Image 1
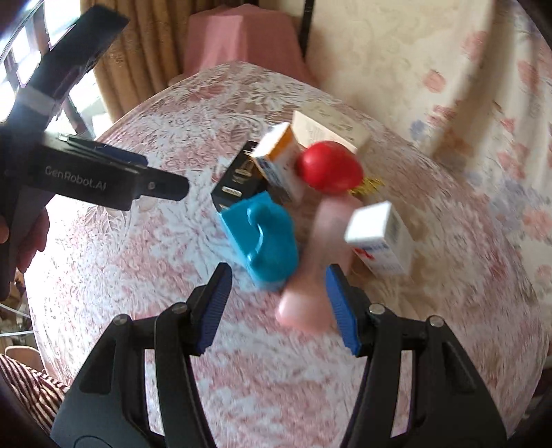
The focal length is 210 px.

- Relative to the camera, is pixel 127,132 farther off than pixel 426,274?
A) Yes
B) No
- A) Yes
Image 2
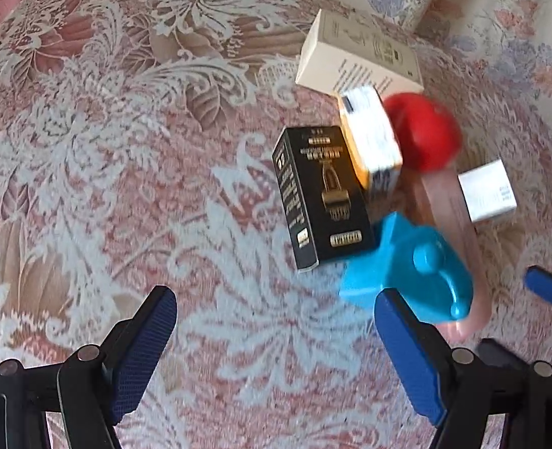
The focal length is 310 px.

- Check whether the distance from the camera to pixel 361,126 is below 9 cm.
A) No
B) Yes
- A) No
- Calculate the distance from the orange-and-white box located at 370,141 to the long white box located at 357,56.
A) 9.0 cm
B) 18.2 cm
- A) 9.0 cm
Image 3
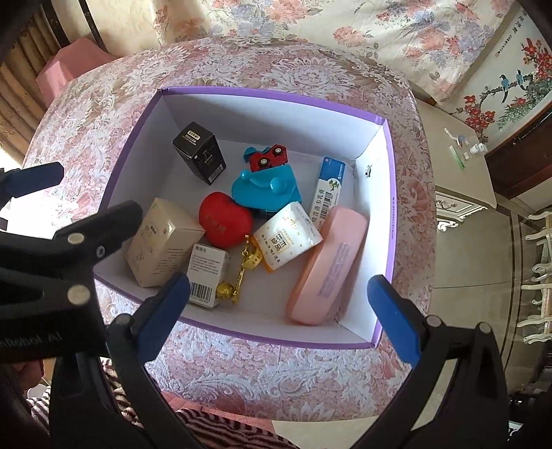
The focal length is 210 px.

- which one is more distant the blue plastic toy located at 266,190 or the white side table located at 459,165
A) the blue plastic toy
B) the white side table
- B) the white side table
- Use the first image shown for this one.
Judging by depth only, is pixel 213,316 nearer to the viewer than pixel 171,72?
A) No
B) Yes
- B) Yes
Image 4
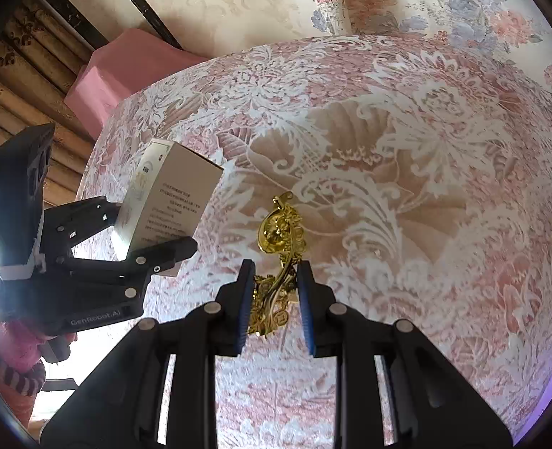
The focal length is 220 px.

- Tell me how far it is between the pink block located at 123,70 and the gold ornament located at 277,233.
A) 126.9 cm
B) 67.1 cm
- B) 67.1 cm
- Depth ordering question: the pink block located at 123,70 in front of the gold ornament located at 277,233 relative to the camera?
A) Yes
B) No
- B) No
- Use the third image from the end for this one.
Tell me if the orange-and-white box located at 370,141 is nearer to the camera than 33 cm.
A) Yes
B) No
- A) Yes
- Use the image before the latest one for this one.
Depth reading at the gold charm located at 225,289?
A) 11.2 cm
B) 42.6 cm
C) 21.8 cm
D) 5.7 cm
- C) 21.8 cm
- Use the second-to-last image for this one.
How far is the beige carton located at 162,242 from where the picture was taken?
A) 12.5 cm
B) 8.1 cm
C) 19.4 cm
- C) 19.4 cm
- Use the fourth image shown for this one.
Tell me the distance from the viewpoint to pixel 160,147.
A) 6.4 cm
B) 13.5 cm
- B) 13.5 cm
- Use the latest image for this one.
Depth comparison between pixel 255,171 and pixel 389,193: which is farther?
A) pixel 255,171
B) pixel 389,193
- A) pixel 255,171
